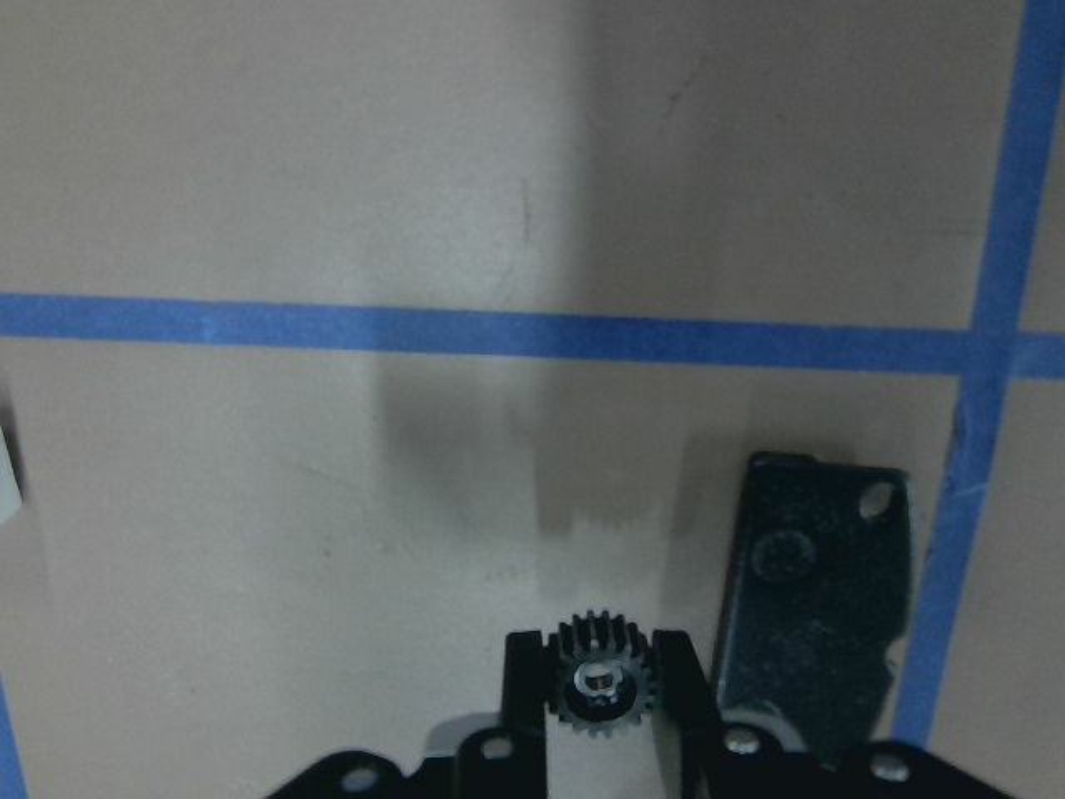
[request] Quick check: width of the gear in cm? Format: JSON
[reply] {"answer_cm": 1.7}
